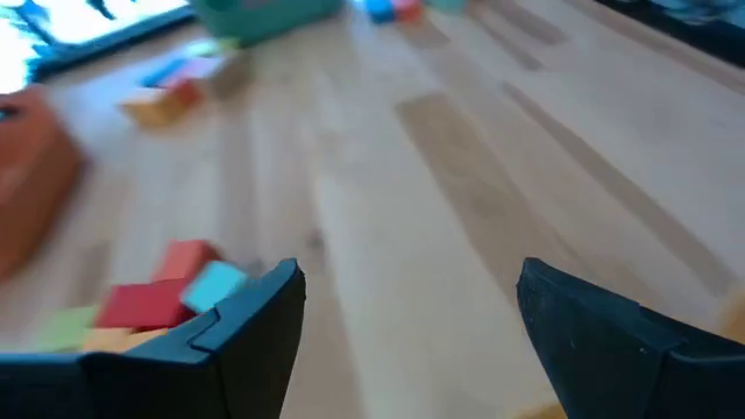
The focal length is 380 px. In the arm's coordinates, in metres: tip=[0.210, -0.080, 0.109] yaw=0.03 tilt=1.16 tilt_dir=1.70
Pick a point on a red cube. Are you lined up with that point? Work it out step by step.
Red cube: pixel (143, 307)
Going straight down, the gripper lands at: (447, 403)
Error right in the image ≈ -0.170 m
Error up in the image ≈ 0.054 m
Image right, in the arm's axes = (cos(yaw), sin(yaw)) = (cos(0.03), sin(0.03)) = (1.000, 0.030)
Image up, in the arm's axes = (-sin(yaw), cos(yaw)) = (-0.030, 1.000)
Move = error right × image right + error up × image up = -0.170 × (1.000, 0.030) + 0.054 × (-0.030, 1.000) = (-0.172, 0.049) m
New position = tip + move = (0.210, -0.080) + (-0.172, 0.049) = (0.038, -0.031) m
Distance to move = √((-0.172)² + 0.049²) = 0.179 m
Lined up (within 0.02 m)? 0.179 ≥ 0.02, so no
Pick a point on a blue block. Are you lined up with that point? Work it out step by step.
Blue block: pixel (221, 279)
Going straight down, the gripper lands at: (447, 403)
Error right in the image ≈ -0.120 m
Error up in the image ≈ 0.066 m
Image right, in the arm's axes = (cos(yaw), sin(yaw)) = (cos(0.03), sin(0.03)) = (1.000, 0.030)
Image up, in the arm's axes = (-sin(yaw), cos(yaw)) = (-0.030, 1.000)
Move = error right × image right + error up × image up = -0.120 × (1.000, 0.030) + 0.066 × (-0.030, 1.000) = (-0.122, 0.062) m
New position = tip + move = (0.210, -0.080) + (-0.122, 0.062) = (0.088, -0.018) m
Distance to move = √((-0.122)² + 0.062²) = 0.137 m
Lined up (within 0.02 m)? 0.137 ≥ 0.02, so no
